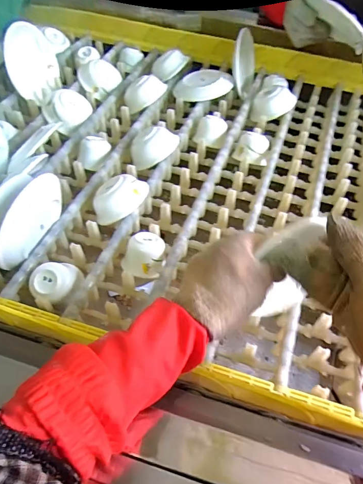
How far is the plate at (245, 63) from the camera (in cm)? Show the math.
Edges: (243, 27), (243, 98)
True size ≈ 18.0 cm
Size in the image = 98 - 27 = 71 px
Focal length ≈ 340 px
Depth = focal length * true size / size in the image = 340 * 18.0 / 71 = 86.2 cm
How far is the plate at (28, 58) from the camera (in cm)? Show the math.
Edges: (11, 24), (49, 99)
True size ≈ 20.1 cm
Size in the image = sqrt((49 - 11)^2 + (99 - 24)^2) = 84 px
Depth = focal length * true size / size in the image = 340 * 20.1 / 84 = 81.4 cm
